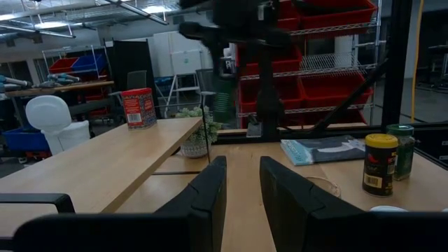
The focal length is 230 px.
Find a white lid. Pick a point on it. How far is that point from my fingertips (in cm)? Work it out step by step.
Where the fingertips would meet: at (246, 168), depth: about 11.0 cm
White lid: at (47, 110), depth: about 230.4 cm
Forward = object depth - fingertip depth = 230.4 - 11.0 = 219.4 cm
Right of the fingertips: about -184.4 cm
Down from the fingertips: about -20.0 cm
Straight-line distance = sqrt(forward^2 + right^2 + down^2) = sqrt(219.4^2 + (-184.4)^2 + (-20.0)^2) = 287.3 cm
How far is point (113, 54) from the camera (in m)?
3.783
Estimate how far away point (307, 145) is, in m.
0.666
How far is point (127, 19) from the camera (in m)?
4.351
